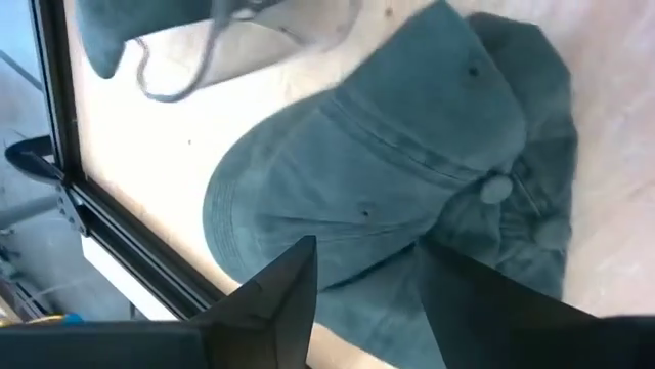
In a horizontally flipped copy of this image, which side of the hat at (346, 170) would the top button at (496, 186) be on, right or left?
left
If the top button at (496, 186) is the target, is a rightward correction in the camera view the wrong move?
no
